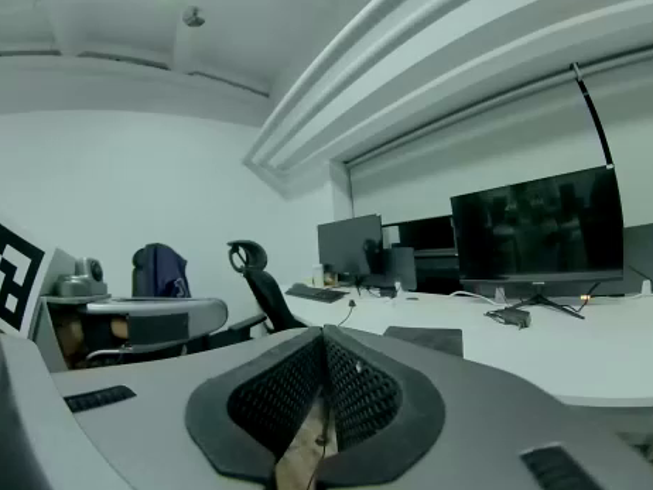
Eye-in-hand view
| the dark monitor at (348, 245) z-depth | 132 centimetres |
| point-to-point distance the dark monitor at (348, 245)–the keyboard at (304, 293) | 40 centimetres |
| true width of the dark monitor at (348, 245) | 34 centimetres |
